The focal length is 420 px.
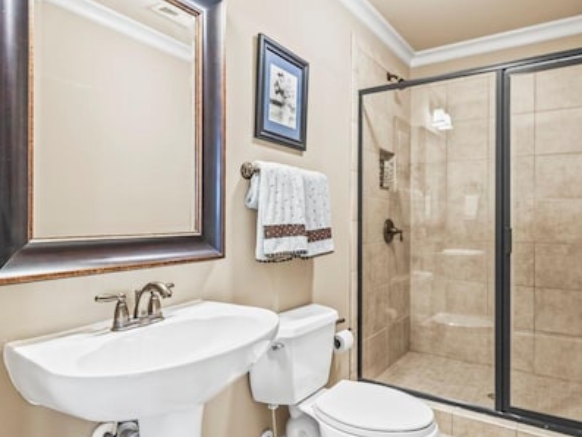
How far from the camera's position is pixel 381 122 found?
2558mm

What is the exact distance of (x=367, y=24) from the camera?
8.34 ft

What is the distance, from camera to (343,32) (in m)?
2.33

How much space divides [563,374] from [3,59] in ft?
8.90

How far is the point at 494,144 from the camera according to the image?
2.16m

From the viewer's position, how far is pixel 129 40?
4.39 ft

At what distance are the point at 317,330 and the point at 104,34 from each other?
128 centimetres

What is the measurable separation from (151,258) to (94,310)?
221 millimetres

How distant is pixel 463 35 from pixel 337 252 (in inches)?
70.6

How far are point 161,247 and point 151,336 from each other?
31 centimetres

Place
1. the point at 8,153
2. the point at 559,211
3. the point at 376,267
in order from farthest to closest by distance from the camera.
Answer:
the point at 376,267
the point at 559,211
the point at 8,153

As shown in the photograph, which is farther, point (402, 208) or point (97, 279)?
point (402, 208)

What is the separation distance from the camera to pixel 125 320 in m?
1.18

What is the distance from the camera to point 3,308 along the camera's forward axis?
40.6 inches

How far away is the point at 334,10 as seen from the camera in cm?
225

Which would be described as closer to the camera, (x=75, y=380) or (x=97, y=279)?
(x=75, y=380)

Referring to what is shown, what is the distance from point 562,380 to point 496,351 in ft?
1.39

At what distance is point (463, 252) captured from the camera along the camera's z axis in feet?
8.00

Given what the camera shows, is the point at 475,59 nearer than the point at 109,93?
No

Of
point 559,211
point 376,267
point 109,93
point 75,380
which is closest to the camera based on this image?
point 75,380

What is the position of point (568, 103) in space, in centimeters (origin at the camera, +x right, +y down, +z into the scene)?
(145, -60, 207)

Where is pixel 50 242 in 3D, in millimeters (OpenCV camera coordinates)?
(-603, 63, 1117)

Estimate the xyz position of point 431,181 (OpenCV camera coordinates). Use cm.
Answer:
(92, -24, 264)
